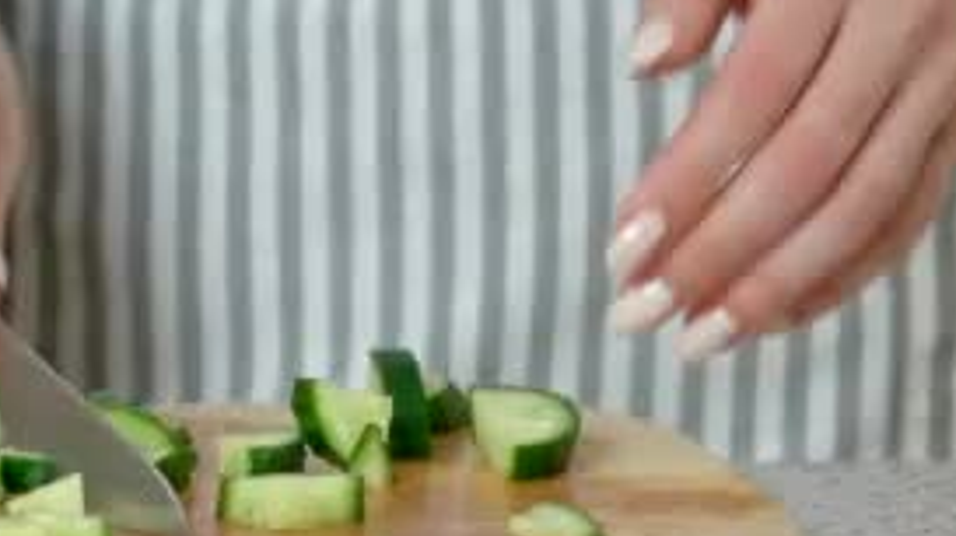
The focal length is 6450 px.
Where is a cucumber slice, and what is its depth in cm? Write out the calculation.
Pixel: (292, 502)
Opposite edges: (218, 502), (358, 499)
Size in the image = sqrt((358 - 218)^2 + (502 - 499)^2) = 140 px
Actual size ≈ 3.4 cm
Depth = focal length * actual size / size in the image = 6450 * 3.4 / 140 = 156.6 cm
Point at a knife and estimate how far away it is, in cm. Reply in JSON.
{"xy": [75, 436], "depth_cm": 162.2}
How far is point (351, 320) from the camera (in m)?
2.015
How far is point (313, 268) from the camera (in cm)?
201.4
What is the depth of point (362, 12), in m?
1.996
